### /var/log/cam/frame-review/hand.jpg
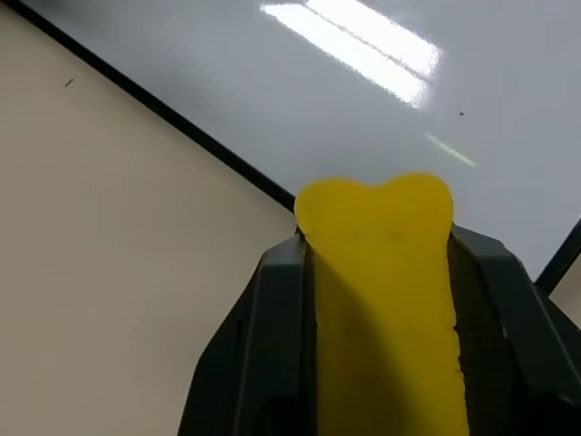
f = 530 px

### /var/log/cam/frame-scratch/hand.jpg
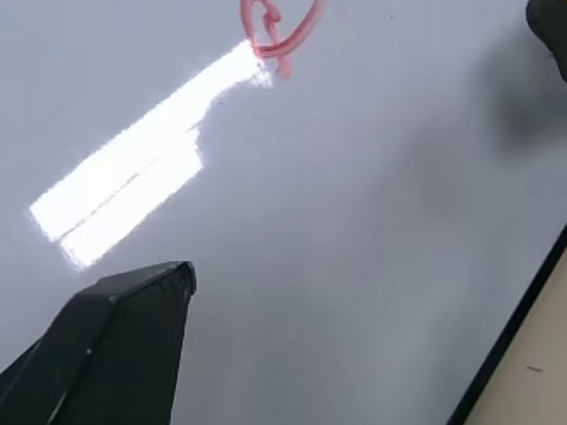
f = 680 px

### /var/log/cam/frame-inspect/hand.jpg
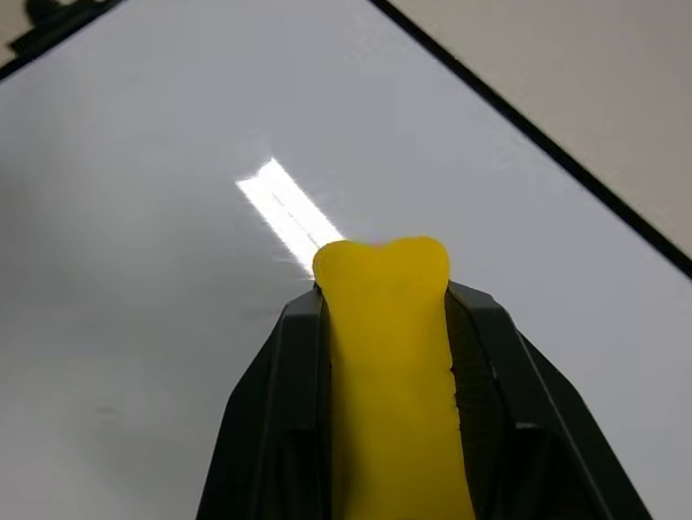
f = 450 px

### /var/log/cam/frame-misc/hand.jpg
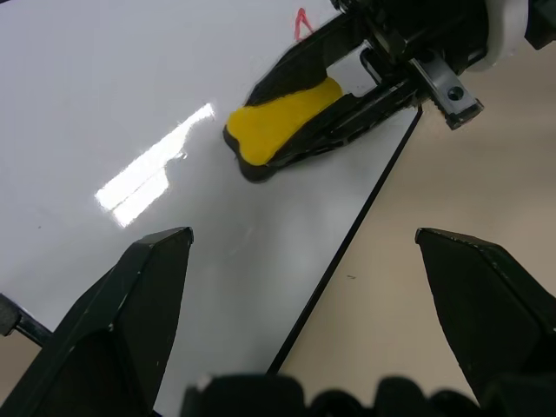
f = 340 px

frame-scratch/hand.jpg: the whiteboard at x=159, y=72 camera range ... 16.4 cm.
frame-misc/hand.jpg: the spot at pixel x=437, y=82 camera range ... 13.3 cm.
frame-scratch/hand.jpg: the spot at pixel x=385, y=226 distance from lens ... 17.8 cm.
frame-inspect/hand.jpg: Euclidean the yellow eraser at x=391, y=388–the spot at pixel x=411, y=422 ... 0.7 cm.
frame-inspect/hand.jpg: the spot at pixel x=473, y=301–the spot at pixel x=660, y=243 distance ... 6.5 cm.
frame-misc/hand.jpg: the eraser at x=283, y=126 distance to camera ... 16.3 cm.
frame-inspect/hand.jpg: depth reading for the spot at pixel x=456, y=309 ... 8.6 cm.
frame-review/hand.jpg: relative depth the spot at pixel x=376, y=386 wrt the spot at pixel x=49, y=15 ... -10.5 cm.
